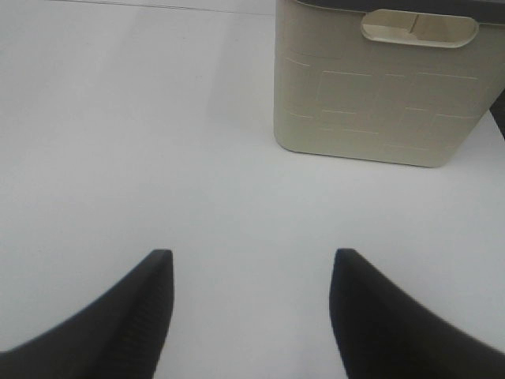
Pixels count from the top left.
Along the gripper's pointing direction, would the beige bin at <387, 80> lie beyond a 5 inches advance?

Yes.

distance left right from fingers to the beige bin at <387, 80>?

Right: 5.1 inches.

